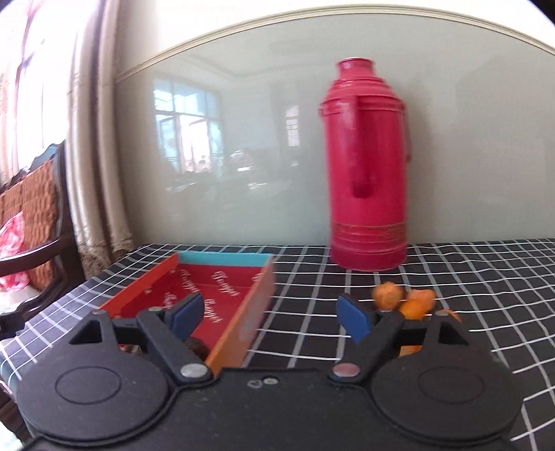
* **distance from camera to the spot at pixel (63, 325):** 28.8 centimetres
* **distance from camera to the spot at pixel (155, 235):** 69.7 centimetres
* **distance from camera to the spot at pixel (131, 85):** 59.2 centimetres
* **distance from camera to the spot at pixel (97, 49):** 47.2 centimetres
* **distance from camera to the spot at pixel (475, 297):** 26.7 centimetres
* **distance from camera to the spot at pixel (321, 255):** 48.7 centimetres
